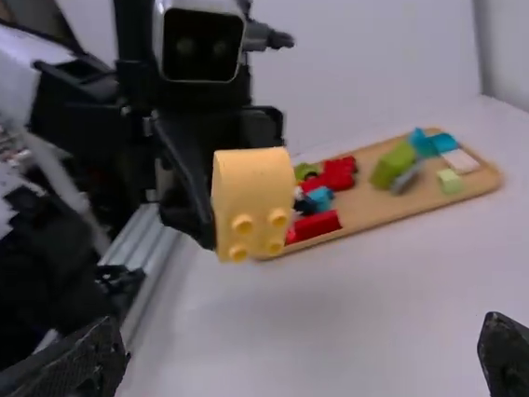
breadth of the separate yellow block (mm)	35
the separate yellow block size along longest axis (mm)	49
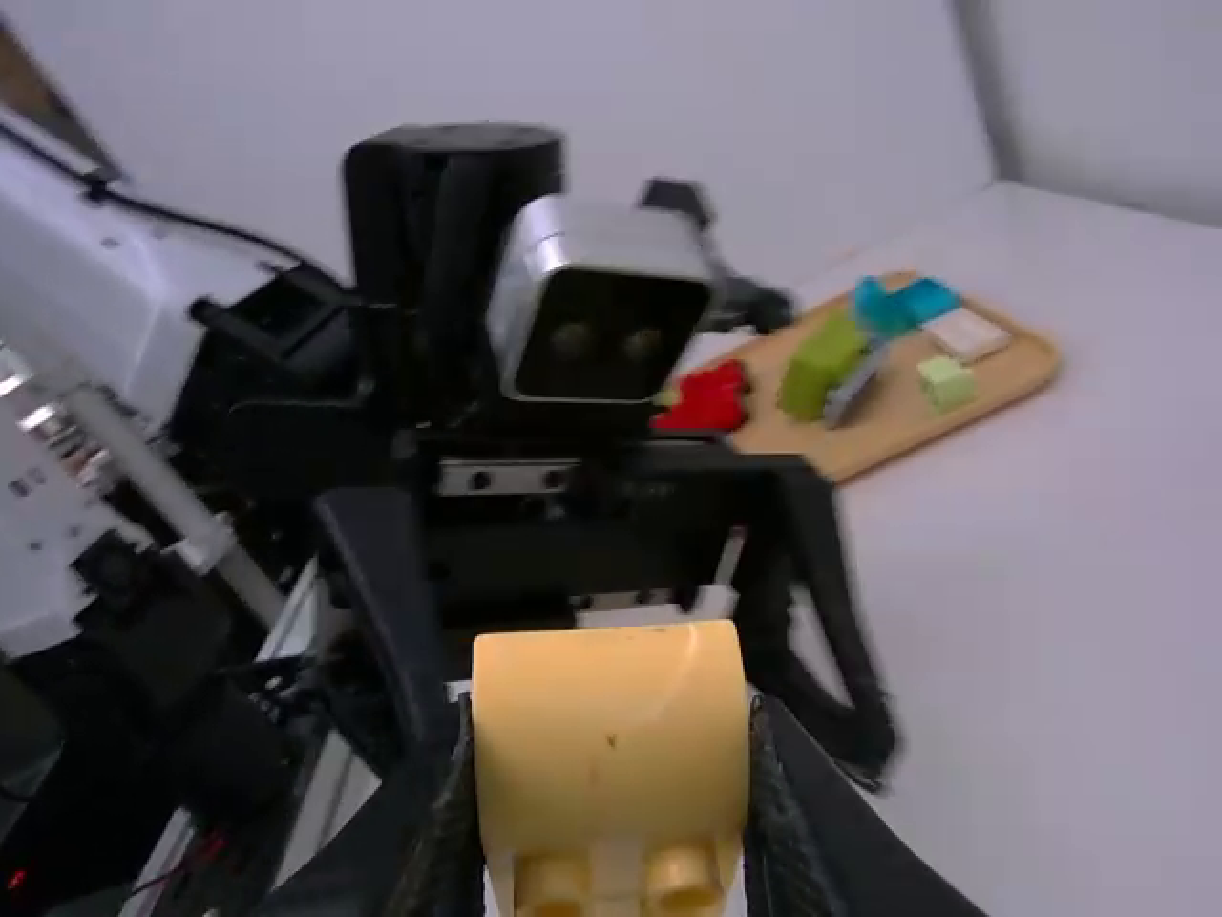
breadth of the block @ 948,383 (mm)	30
